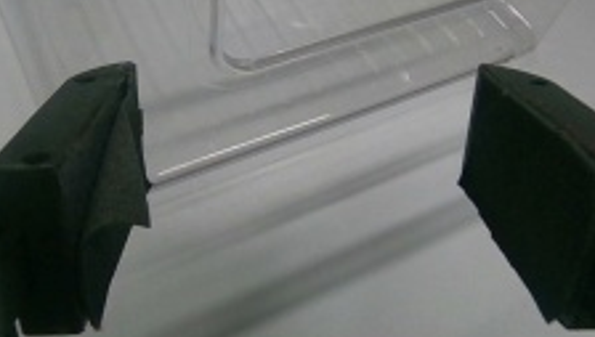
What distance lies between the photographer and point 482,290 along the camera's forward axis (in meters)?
0.148

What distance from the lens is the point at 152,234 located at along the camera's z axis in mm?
142

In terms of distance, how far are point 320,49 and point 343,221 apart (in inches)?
1.81

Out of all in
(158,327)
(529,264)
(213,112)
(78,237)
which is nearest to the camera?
(78,237)

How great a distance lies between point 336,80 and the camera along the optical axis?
6.86 inches

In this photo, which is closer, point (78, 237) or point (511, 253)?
point (78, 237)

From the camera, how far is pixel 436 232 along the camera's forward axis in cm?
15.5

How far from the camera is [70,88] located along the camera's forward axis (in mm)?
90

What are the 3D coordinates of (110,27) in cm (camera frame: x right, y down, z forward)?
(-3.3, -2.5, 9.8)

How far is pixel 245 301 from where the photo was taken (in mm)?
138

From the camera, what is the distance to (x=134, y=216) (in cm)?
9.5

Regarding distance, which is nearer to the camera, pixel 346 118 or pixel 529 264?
pixel 529 264

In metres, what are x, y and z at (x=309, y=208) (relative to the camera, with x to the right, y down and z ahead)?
(0.003, 0.010, 0.153)

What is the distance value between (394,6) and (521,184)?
115 mm

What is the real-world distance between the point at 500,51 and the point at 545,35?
2.2 cm

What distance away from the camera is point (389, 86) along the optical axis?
0.579ft

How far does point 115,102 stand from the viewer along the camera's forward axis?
0.288ft

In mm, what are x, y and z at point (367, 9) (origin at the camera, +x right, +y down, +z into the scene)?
(23, -54, 192)

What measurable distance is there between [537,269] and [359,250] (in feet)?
0.197

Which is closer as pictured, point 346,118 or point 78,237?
point 78,237

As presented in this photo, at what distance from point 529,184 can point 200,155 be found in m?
0.088

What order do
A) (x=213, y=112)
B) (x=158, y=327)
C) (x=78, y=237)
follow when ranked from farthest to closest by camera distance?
(x=213, y=112) > (x=158, y=327) > (x=78, y=237)
